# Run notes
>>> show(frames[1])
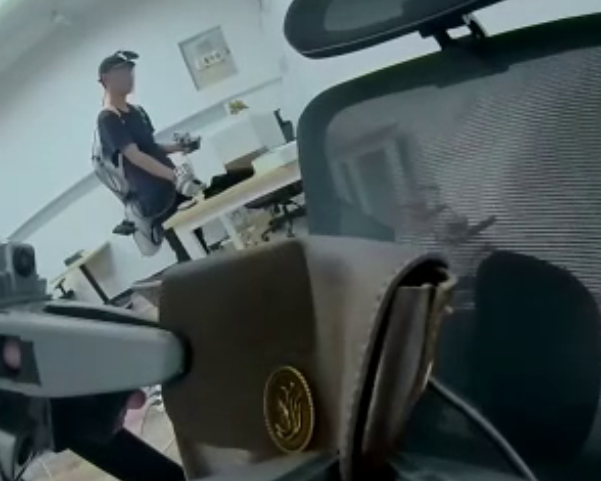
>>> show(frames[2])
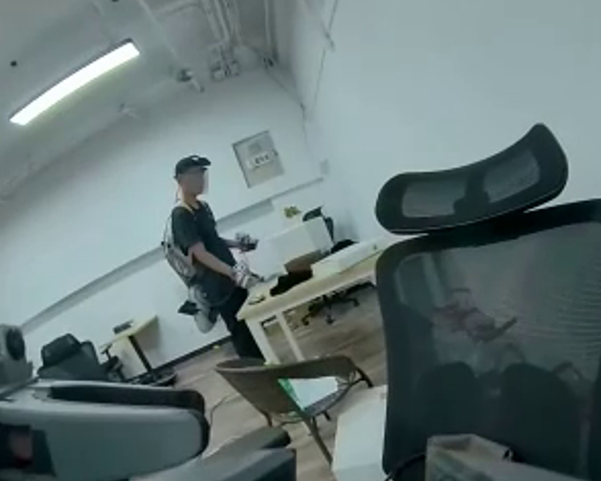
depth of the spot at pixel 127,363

About 345.0 cm.

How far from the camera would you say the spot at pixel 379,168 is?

About 189.5 cm.

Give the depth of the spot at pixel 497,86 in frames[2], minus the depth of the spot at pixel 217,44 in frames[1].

-221.5 cm.

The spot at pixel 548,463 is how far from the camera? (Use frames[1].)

About 20.0 cm.

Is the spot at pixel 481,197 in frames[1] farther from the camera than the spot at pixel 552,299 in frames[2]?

No.

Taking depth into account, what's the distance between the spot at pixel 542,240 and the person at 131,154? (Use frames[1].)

About 202.7 cm.

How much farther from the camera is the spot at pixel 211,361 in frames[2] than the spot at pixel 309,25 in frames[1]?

292.2 cm.

